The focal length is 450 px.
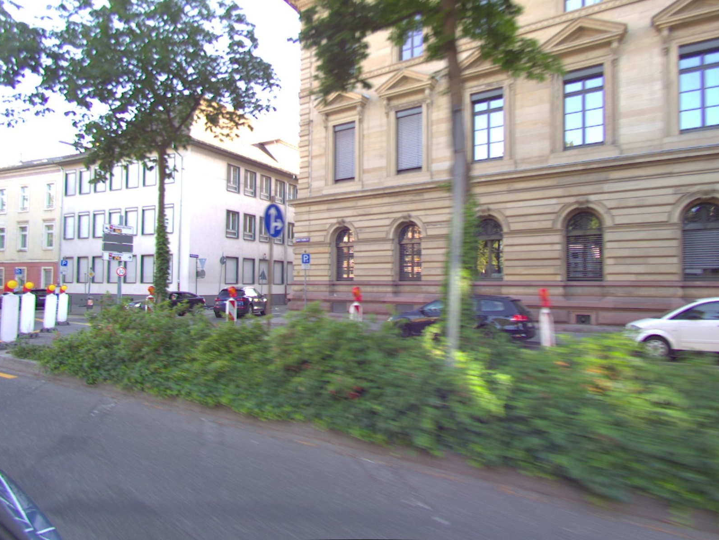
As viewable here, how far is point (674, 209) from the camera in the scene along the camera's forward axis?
14.0m

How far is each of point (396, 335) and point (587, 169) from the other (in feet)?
28.3

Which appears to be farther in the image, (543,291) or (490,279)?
(490,279)

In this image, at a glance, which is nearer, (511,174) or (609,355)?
(609,355)

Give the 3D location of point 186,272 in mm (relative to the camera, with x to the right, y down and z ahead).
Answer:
(-11906, 192, 30946)

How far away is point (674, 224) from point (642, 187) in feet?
4.81

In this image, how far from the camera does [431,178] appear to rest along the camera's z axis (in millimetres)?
18643

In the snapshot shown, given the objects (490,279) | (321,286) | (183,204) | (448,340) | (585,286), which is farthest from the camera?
(183,204)

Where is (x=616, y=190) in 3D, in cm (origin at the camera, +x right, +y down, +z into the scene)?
(858, -258, 1484)

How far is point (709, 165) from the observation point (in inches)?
533

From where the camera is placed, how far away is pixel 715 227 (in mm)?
13816

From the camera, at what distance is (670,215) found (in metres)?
14.1

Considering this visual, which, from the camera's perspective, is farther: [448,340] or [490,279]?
[490,279]

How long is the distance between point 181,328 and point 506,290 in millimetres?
12433

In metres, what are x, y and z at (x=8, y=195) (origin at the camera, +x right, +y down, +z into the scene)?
(-30.93, -6.39, 39.92)

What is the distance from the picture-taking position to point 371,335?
55.8ft

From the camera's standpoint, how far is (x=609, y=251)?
1495cm

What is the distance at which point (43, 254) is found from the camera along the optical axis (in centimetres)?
3788

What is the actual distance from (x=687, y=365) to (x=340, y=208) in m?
14.7

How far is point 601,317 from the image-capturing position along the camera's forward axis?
584 inches

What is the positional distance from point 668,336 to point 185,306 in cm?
1063

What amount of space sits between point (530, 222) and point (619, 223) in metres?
2.89

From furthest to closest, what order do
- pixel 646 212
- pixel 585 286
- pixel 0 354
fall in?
pixel 585 286, pixel 646 212, pixel 0 354
